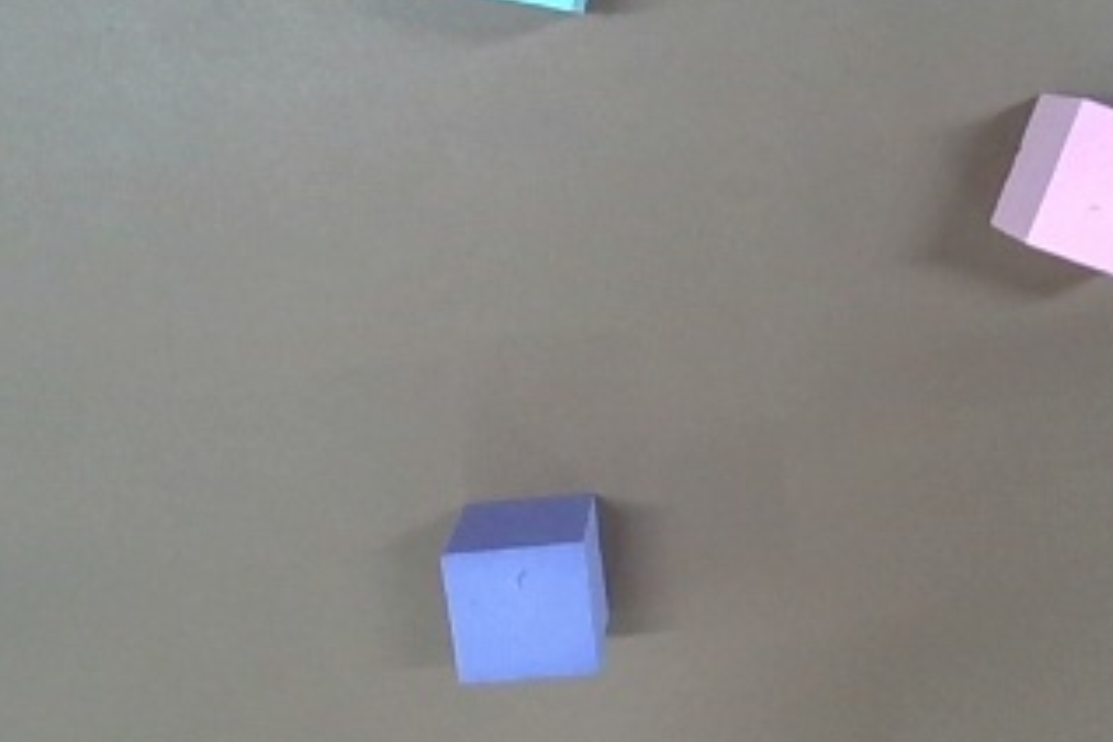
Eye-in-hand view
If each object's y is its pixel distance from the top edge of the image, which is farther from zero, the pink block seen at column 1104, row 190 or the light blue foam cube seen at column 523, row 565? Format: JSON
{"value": "the light blue foam cube"}

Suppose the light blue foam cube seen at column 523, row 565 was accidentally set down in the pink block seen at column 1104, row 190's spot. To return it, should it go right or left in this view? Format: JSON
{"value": "left"}

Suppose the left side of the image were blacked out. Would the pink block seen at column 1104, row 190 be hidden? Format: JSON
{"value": "no"}

